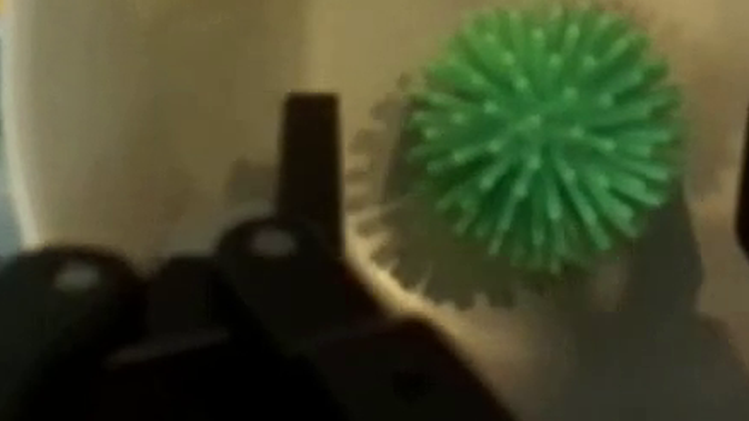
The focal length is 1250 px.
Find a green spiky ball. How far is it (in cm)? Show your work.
Position in the image: (542, 103)
Edges: (463, 236), (635, 27)
Size in the image = sqrt((635 - 463)^2 + (236 - 27)^2) = 271 px
Actual size ≈ 3.9 cm
Depth = focal length * actual size / size in the image = 1250 * 3.9 / 271 = 18.0 cm
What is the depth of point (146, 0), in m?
0.164
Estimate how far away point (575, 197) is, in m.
0.174
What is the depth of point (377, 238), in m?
0.196
